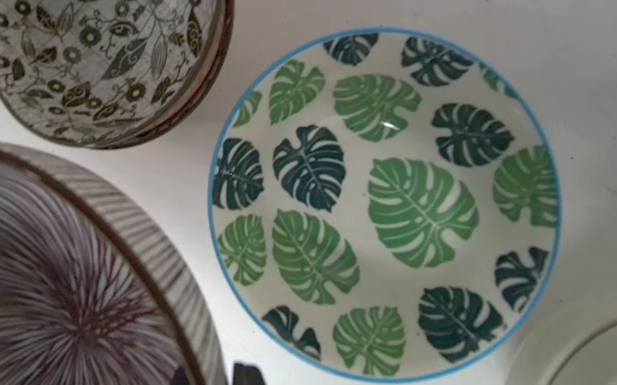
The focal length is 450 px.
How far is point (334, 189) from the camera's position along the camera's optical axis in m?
0.222

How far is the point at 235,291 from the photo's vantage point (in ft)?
0.586

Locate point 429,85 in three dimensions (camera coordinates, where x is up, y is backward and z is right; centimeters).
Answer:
(4.1, -19.3, 4.6)

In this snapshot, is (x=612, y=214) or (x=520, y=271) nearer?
(x=520, y=271)

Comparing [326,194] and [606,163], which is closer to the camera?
[326,194]

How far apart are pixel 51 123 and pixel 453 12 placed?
0.665ft

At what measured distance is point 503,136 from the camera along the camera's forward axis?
0.612 feet

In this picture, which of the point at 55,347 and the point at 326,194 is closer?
the point at 55,347

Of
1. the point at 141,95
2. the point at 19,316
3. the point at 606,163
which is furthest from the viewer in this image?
the point at 606,163

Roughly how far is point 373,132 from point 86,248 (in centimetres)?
14.1

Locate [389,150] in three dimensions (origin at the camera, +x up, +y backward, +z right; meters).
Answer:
(0.019, -0.221, 0.035)

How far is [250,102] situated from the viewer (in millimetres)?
177

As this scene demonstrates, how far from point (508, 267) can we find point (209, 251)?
0.137 m

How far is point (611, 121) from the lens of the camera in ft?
0.802

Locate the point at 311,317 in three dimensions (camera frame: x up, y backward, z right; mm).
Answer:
(-46, -193, -1)

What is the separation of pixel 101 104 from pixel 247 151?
8.1cm

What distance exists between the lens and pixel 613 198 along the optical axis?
9.67 inches

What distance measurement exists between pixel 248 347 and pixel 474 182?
5.29 inches

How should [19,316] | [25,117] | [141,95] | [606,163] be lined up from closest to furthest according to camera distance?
[19,316] < [25,117] < [141,95] < [606,163]

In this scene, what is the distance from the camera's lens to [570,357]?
0.595 feet

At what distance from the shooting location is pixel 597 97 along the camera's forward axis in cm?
24.4

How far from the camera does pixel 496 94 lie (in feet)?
0.588

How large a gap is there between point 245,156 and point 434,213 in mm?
89
